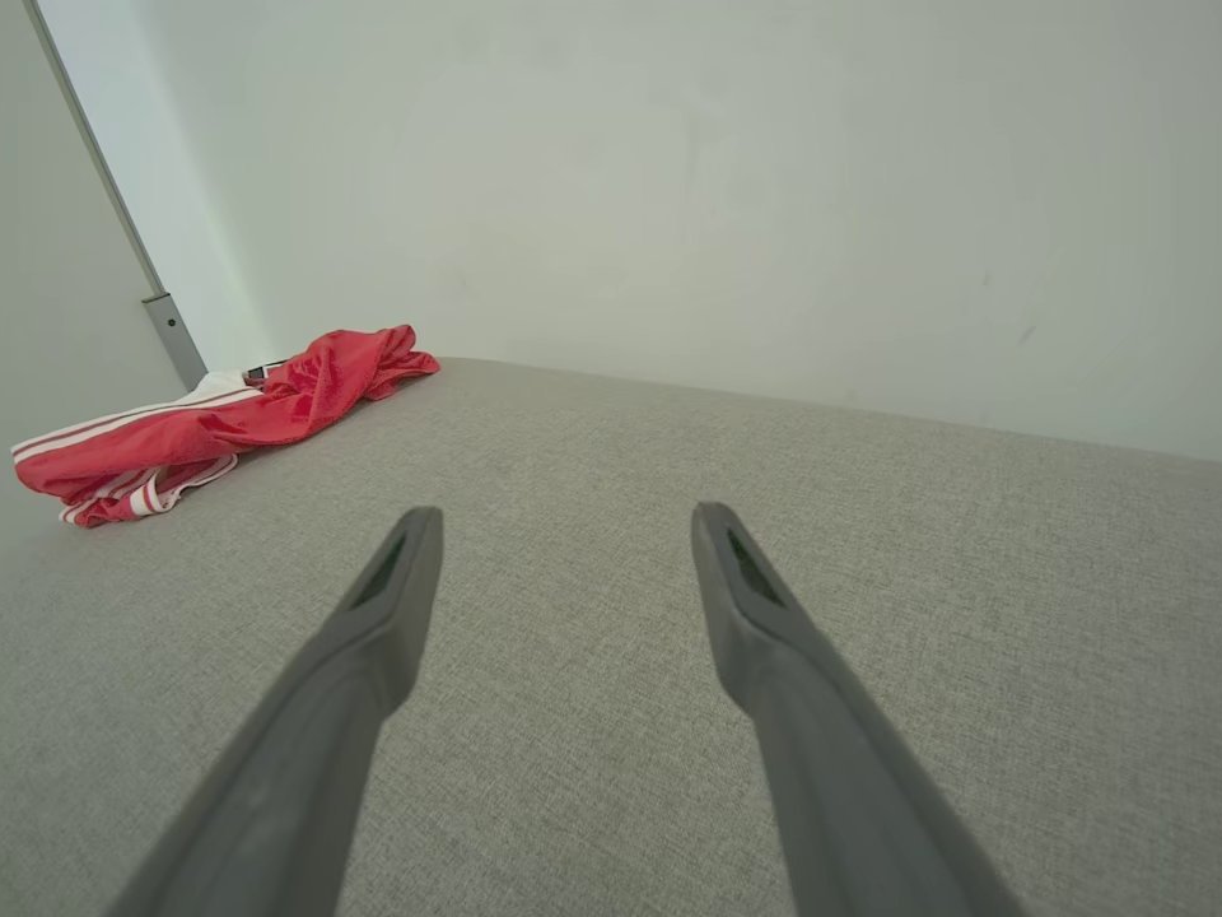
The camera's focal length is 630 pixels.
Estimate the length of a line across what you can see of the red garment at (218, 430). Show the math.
Real span ≈ 27.9 cm
Endpoints: (47, 493), (428, 354)
Span in the image = √((428 - 47)² + (493 - 354)²) = 406 px
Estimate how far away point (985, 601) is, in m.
0.22
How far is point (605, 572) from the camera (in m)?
0.26
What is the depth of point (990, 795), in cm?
16.0
